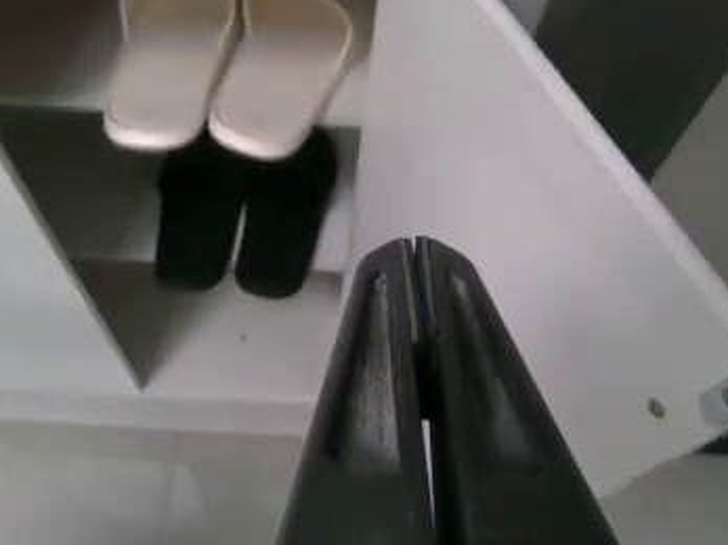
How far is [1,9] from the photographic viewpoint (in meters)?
0.590

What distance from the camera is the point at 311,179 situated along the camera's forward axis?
747 mm

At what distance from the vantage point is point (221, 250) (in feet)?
2.418

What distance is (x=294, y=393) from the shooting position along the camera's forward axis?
3.068 ft

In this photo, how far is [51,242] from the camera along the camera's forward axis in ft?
2.004

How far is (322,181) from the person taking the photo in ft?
2.501

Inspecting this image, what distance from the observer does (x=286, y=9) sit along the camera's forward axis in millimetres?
562

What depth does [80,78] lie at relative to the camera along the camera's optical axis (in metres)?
0.572

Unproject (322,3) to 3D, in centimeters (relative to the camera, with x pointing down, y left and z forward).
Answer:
(-21.6, 3.4, 55.9)

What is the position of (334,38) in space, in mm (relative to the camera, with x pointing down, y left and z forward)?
(-186, 24, 555)
